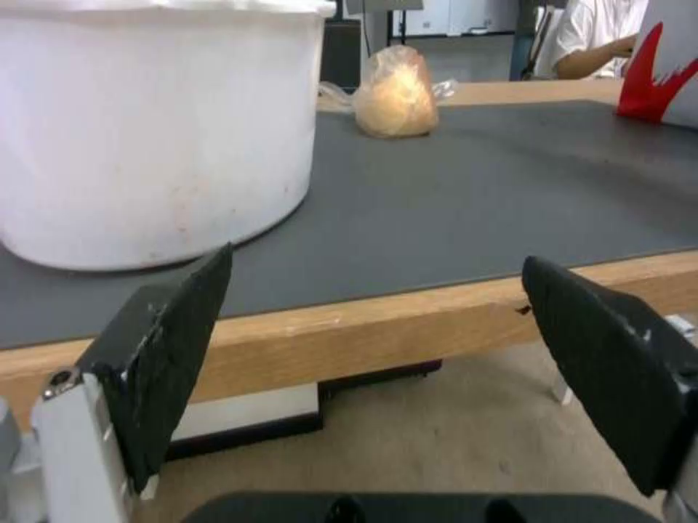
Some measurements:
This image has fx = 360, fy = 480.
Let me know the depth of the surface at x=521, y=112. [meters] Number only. 0.509
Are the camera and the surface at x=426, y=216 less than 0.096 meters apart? No
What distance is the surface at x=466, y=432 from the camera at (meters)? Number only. 1.082
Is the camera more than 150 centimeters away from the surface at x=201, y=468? No
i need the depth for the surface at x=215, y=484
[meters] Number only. 0.958
